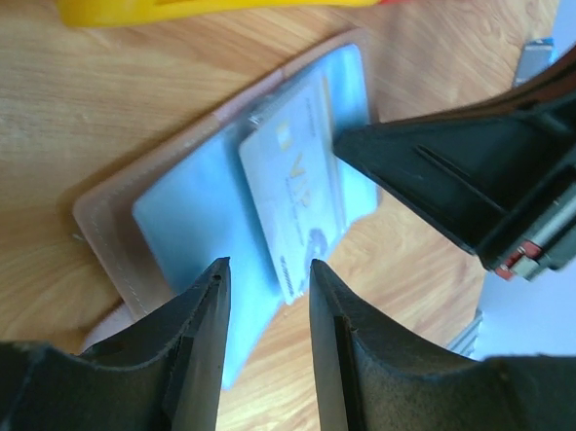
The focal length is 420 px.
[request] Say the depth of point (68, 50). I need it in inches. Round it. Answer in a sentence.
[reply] Point (68, 50) appears at a camera distance of 4 in.
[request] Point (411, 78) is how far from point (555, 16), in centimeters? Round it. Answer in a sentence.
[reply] Going straight from point (555, 16) to point (411, 78) covers 48 cm.
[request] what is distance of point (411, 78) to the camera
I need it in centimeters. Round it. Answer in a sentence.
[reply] In this image, the depth of point (411, 78) is roughly 28 cm.
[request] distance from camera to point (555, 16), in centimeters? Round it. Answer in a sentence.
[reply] Measured from the camera, point (555, 16) is 60 cm away.
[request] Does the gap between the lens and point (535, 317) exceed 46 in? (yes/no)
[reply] No
